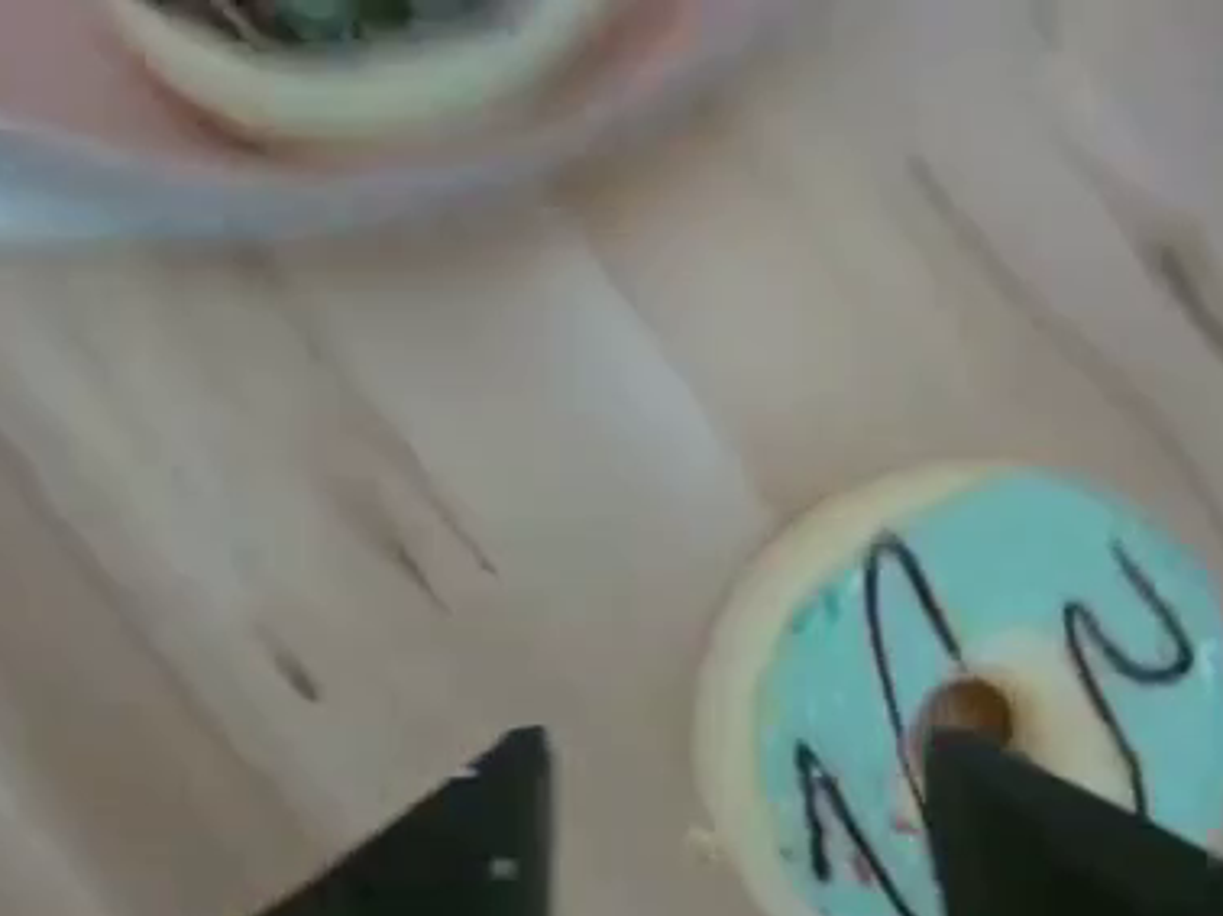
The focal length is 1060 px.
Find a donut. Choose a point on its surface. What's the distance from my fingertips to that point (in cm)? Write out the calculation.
Where the fingertips would meet: pixel (741, 770), depth ≈ 10.9 cm
Donut: pixel (972, 597), depth ≈ 15.0 cm
Ahead = object depth - fingertip depth = 15.0 - 10.9 = 4.1 cm
Right of the fingertips ≈ 3.7 cm
Down from the fingertips ≈ -1.8 cm
Straight-line distance = √(ahead² + right² + down²) = √(4.1² + 3.7² + (-1.8)²) = 5.8 cm
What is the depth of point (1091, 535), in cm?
15.2
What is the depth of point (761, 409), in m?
0.176
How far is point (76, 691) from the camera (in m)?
0.173
